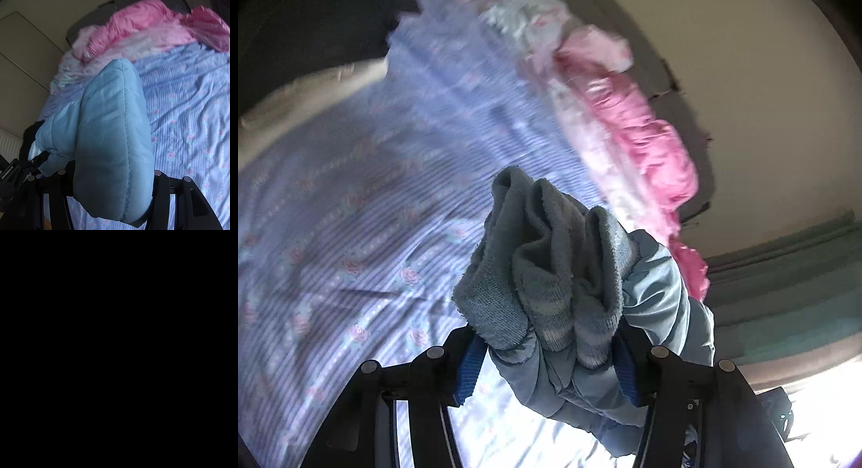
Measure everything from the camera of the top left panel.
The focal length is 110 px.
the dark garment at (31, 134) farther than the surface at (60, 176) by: 358 mm
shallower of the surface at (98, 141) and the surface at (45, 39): the surface at (98, 141)
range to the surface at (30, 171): 126 mm
